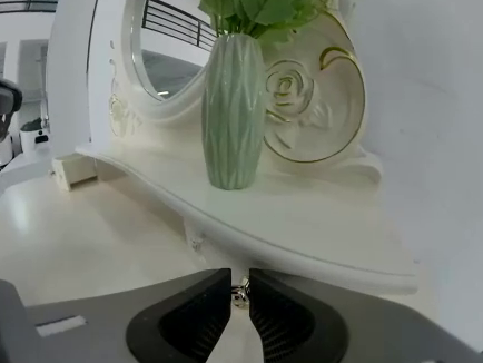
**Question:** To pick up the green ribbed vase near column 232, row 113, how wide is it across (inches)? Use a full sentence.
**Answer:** The estimated width of the green ribbed vase near column 232, row 113 is 1.8 in.

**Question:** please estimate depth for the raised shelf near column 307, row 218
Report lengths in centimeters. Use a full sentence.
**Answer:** The raised shelf near column 307, row 218 appears at a camera distance of 10.8 cm.

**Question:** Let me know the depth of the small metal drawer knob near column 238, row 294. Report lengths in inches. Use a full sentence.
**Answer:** The distance from the camera to the small metal drawer knob near column 238, row 294 is 3.8 in.

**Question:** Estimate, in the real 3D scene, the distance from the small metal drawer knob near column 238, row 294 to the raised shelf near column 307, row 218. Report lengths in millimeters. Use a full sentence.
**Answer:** As the crow flies, the small metal drawer knob near column 238, row 294 to the raised shelf near column 307, row 218 is 68 mm.

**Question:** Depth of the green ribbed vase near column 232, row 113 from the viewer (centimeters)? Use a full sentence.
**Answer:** Looking through the camera, the green ribbed vase near column 232, row 113 is about 10.9 cm away.

